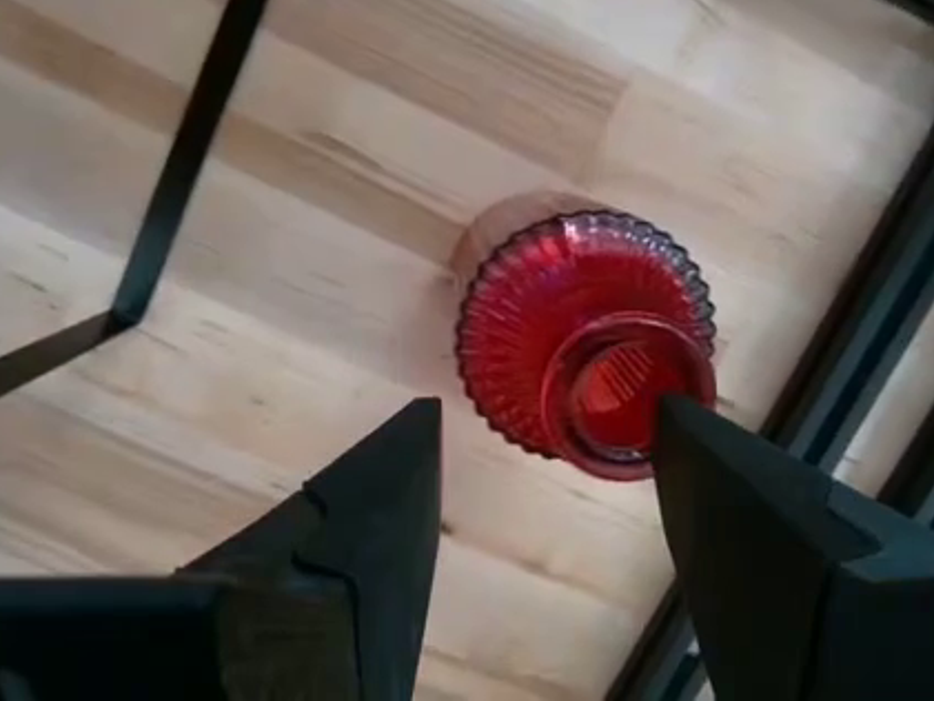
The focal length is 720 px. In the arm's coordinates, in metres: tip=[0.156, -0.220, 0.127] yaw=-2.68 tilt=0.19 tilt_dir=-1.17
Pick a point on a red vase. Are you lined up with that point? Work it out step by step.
Red vase: pixel (584, 336)
Spot straight below the gripper: (542, 394)
Error right in the picture ≈ 0.007 m
Error up in the picture ≈ 0.010 m
Picture right, in the arm's axes = (cos(yaw), sin(yaw)) = (cos(-2.68), sin(-2.68)) = (-0.895, -0.445)
Picture up, in the arm's axes = (-sin(yaw), cos(yaw)) = (0.445, -0.895)
Move = error right × picture right + error up × picture up = 0.007 × (-0.895, -0.445) + 0.010 × (0.445, -0.895) = (-0.002, -0.012) m
Target = tip + move = (0.156, -0.220) + (-0.002, -0.012) = (0.154, -0.232) m
Length of the move = √((-0.002)² + (-0.012)²) = 0.012 m
Lined up (within 0.02 m)? 0.012 < 0.02, so yes
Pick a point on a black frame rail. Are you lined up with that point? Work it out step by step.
Black frame rail: pixel (895, 311)
Spot straight below the gripper: (542, 394)
Error right in the picture ≈ 0.130 m
Error up in the picture ≈ -0.006 m, ignoring height (the point only appears above the landing spot because of the viewpoint)
Picture right, in the arm's axes = (cos(yaw), sin(yaw)) = (cos(-2.68), sin(-2.68)) = (-0.895, -0.445)
Picture up, in the arm's axes = (-sin(yaw), cos(yaw)) = (0.445, -0.895)
Move = error right × picture right + error up × picture up = 0.130 × (-0.895, -0.445) + (-0.006) × (0.445, -0.895) = (-0.119, -0.052) m
Target = tip + move = (0.156, -0.220) + (-0.119, -0.052) = (0.037, -0.272) m
Length of the move = √((-0.119)² + (-0.052)²) = 0.130 m
Lined up (within 0.02 m)? 0.130 ≥ 0.02, so no
